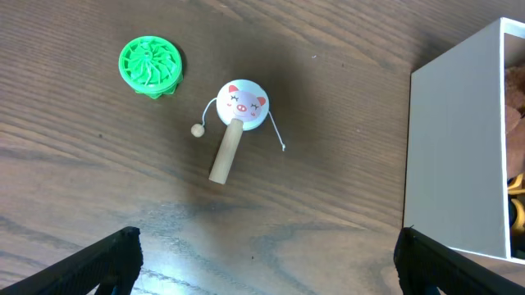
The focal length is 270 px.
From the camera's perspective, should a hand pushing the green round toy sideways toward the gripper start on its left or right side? Left.
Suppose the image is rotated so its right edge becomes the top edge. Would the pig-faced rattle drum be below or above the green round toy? Above.
